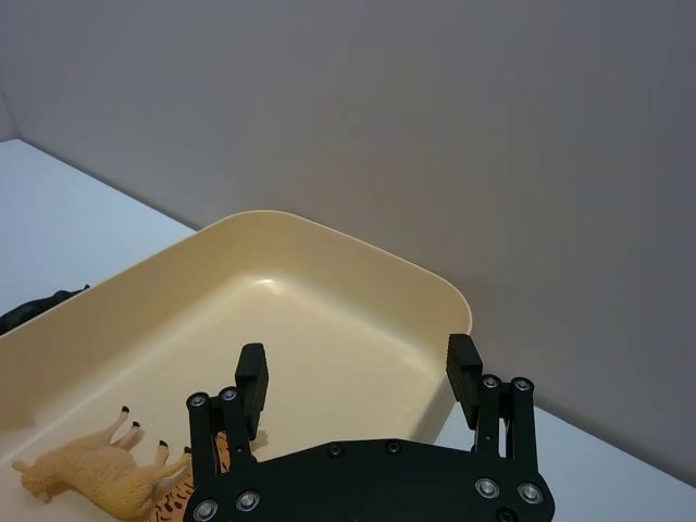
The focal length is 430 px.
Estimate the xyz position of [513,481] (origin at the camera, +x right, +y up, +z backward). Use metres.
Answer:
(0.041, -0.054, -0.104)

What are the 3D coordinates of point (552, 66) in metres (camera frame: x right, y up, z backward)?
(0.109, 0.103, -0.225)

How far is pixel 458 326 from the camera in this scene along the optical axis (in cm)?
32.6

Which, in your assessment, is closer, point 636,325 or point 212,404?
point 212,404

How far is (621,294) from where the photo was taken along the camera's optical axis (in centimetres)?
26.5

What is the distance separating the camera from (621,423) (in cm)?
31.2

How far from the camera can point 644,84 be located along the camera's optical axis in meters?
0.206

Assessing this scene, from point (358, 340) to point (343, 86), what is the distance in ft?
0.699

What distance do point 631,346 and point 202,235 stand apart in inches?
13.25

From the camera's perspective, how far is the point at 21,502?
0.267 meters

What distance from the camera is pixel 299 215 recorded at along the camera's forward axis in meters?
0.407

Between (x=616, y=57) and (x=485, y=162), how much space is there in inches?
3.42

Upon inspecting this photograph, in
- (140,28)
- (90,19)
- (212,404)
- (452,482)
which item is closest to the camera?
(452,482)

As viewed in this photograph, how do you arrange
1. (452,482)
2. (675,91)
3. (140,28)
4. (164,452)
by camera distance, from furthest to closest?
(140,28) > (164,452) > (675,91) > (452,482)

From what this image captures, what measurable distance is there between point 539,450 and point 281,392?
201 millimetres

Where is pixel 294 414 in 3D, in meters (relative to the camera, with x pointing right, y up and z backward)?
(-0.041, -0.118, -0.329)

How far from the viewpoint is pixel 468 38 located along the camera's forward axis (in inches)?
9.55

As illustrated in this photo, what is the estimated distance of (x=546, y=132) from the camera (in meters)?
0.243

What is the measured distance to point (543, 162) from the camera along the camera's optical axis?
25.3cm

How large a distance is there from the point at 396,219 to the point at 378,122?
0.076 m

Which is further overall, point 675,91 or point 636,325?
point 636,325

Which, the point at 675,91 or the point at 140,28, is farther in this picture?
the point at 140,28

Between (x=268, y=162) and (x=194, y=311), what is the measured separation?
0.502 feet
